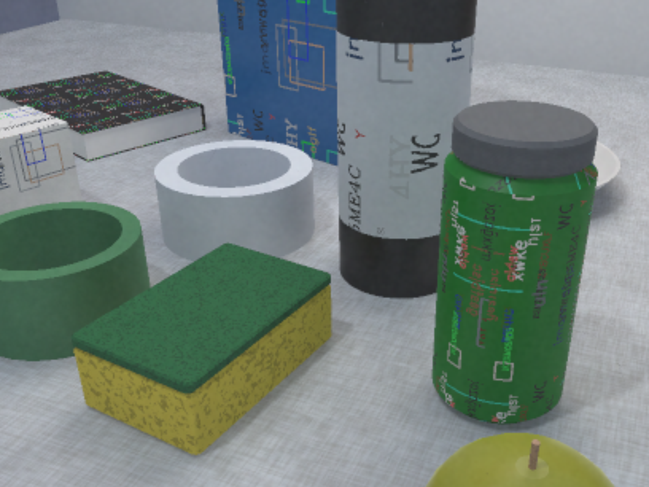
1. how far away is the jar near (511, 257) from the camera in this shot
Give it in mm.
roughly 295 millimeters
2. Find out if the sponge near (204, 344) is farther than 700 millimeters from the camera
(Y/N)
N
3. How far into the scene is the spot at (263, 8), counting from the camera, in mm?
roughly 633 millimeters
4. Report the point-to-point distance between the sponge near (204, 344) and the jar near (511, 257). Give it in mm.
roughly 140 millimeters
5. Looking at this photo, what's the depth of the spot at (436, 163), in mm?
roughly 408 millimeters
